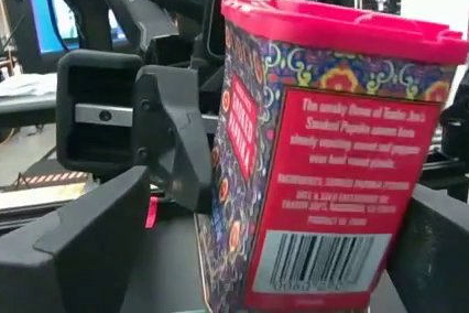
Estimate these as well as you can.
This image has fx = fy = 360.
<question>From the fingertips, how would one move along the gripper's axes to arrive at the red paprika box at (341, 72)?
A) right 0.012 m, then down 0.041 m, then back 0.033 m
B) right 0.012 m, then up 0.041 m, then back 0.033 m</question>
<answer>B)</answer>
